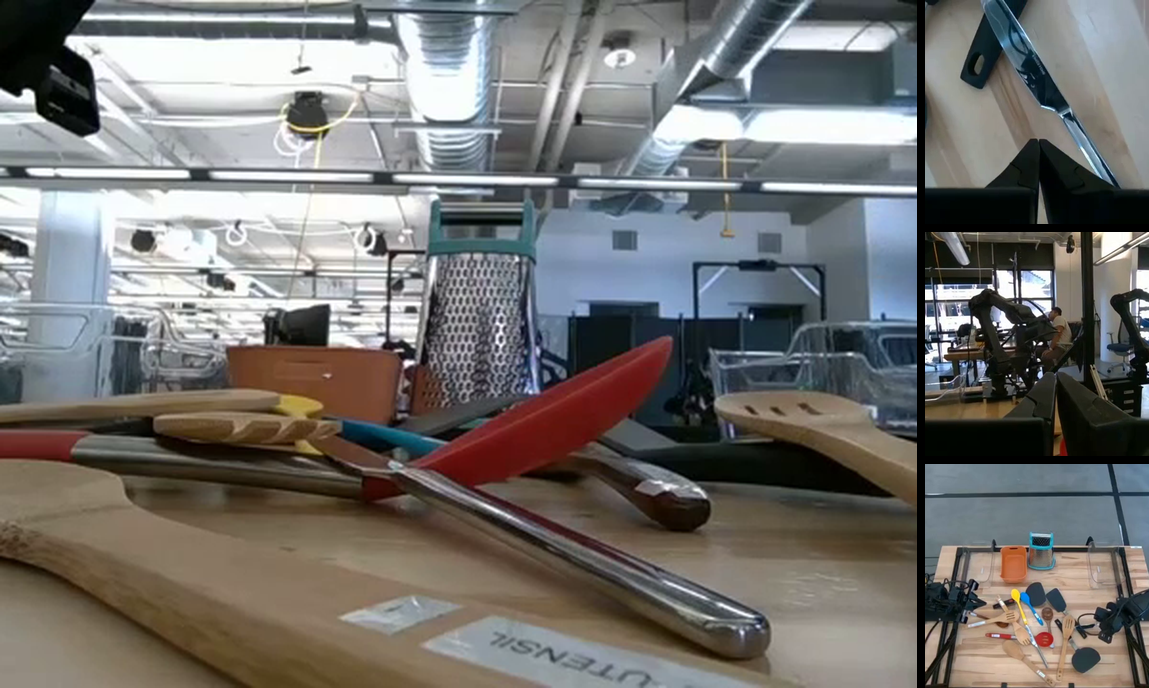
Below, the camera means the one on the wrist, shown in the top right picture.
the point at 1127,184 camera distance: 17.7 centimetres.
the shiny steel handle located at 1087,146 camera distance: 17.6 centimetres.
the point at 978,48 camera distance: 15.6 centimetres.
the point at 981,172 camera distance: 18.6 centimetres.
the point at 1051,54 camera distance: 17.0 centimetres.
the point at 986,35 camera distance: 15.3 centimetres.
